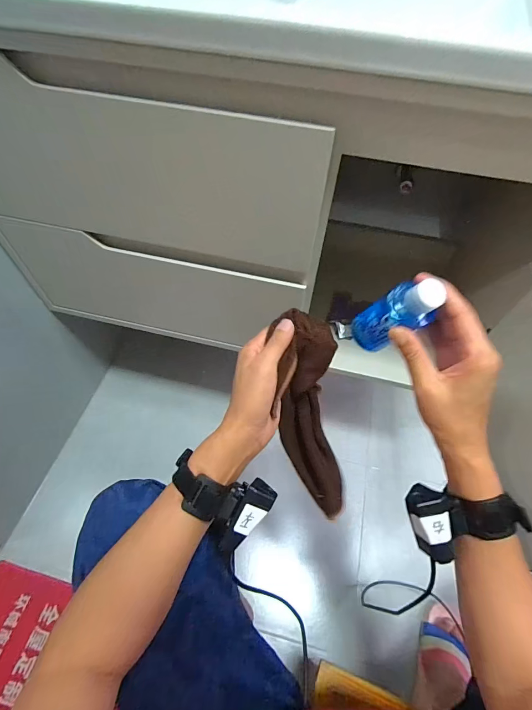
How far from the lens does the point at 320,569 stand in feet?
2.558

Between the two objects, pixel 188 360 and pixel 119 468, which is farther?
pixel 188 360

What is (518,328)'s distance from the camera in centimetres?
45.1

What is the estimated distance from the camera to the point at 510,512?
30.6 centimetres

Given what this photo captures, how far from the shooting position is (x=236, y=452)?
322 mm

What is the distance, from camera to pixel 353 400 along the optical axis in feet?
3.099

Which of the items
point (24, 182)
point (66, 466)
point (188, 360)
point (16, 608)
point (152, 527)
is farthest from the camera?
point (188, 360)

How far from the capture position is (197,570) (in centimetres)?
37.8

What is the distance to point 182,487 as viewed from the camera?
320 mm

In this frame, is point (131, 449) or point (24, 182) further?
point (131, 449)

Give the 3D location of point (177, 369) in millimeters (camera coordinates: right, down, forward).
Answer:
(-267, 44, 1030)

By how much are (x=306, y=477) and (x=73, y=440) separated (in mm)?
719

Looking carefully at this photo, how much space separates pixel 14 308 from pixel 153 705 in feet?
2.108

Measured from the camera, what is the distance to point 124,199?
2.425 ft

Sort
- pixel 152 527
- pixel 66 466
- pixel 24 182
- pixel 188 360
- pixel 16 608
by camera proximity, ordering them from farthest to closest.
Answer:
pixel 188 360 > pixel 66 466 > pixel 16 608 > pixel 24 182 > pixel 152 527

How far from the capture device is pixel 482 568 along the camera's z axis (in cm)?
32.5

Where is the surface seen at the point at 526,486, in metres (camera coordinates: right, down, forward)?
(0.320, 0.161, 0.419)

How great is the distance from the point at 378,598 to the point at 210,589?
1.734 ft

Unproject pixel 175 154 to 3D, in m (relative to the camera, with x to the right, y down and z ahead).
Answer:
(-0.199, -0.443, 0.754)

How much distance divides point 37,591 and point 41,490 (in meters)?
0.207

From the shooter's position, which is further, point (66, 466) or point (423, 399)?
point (66, 466)

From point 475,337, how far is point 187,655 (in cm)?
41.4

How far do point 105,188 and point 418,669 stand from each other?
1.149 m
